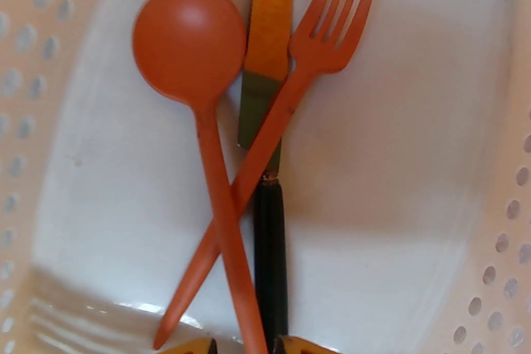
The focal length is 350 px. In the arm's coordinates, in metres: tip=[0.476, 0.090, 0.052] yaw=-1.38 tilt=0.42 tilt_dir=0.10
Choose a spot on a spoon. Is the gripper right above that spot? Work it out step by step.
Spoon: at (189, 30)
Spot straight below the gripper: (242, 302)
Error right in the image ~ -0.017 m
Error up in the image ~ 0.095 m
Image right, in the arm's axes = (cos(yaw), sin(yaw)) = (cos(-1.38), sin(-1.38)) = (0.190, -0.982)
Image up, in the arm's axes = (-sin(yaw), cos(yaw)) = (0.982, 0.190)
Move = error right * image right + error up * image up = -0.017 * (0.190, -0.982) + 0.095 * (0.982, 0.190) = (0.090, 0.035) m
Goal = tip + move = (0.476, 0.090) + (0.090, 0.035) = (0.566, 0.125) m
Length of the move = sqrt(0.090**2 + 0.035**2) = 0.097 m
Lined up (within 0.02 m)? 0.097 >= 0.02, so no
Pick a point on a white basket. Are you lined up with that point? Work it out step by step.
White basket: at (57, 207)
Spot straight below the gripper: (242, 302)
Error right in the image ~ -0.076 m
Error up in the image ~ 0.031 m
Image right, in the arm's axes = (cos(yaw), sin(yaw)) = (cos(-1.38), sin(-1.38)) = (0.190, -0.982)
Image up, in the arm's axes = (-sin(yaw), cos(yaw)) = (0.982, 0.190)
Move = error right * image right + error up * image up = -0.076 * (0.190, -0.982) + 0.031 * (0.982, 0.190) = (0.016, 0.081) m
Goal = tip + move = (0.476, 0.090) + (0.016, 0.081) = (0.492, 0.171) m
Length of the move = sqrt(0.016**2 + 0.081**2) = 0.083 m
Lined up (within 0.02 m)? 0.083 >= 0.02, so no
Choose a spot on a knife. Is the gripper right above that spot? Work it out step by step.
Knife: at (271, 11)
Spot straight below the gripper: (242, 302)
Error right in the image ~ 0.012 m
Error up in the image ~ 0.105 m
Image right, in the arm's axes = (cos(yaw), sin(yaw)) = (cos(-1.38), sin(-1.38)) = (0.190, -0.982)
Image up, in the arm's axes = (-sin(yaw), cos(yaw)) = (0.982, 0.190)
Move = error right * image right + error up * image up = 0.012 * (0.190, -0.982) + 0.105 * (0.982, 0.190) = (0.105, 0.008) m
Goal = tip + move = (0.476, 0.090) + (0.105, 0.008) = (0.581, 0.098) m
Length of the move = sqrt(0.105**2 + 0.008**2) = 0.105 m
Lined up (within 0.02 m)? 0.105 >= 0.02, so no
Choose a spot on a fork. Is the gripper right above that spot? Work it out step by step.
Fork: at (319, 50)
Spot straight below the gripper: (242, 302)
Error right in the image ~ 0.030 m
Error up in the image ~ 0.090 m
Image right, in the arm's axes = (cos(yaw), sin(yaw)) = (cos(-1.38), sin(-1.38)) = (0.190, -0.982)
Image up, in the arm's axes = (-sin(yaw), cos(yaw)) = (0.982, 0.190)
Move = error right * image right + error up * image up = 0.030 * (0.190, -0.982) + 0.090 * (0.982, 0.190) = (0.094, -0.012) m
Goal = tip + move = (0.476, 0.090) + (0.094, -0.012) = (0.570, 0.078) m
Length of the move = sqrt(0.094**2 + (-0.012)**2) = 0.095 m
Lined up (within 0.02 m)? 0.095 >= 0.02, so no
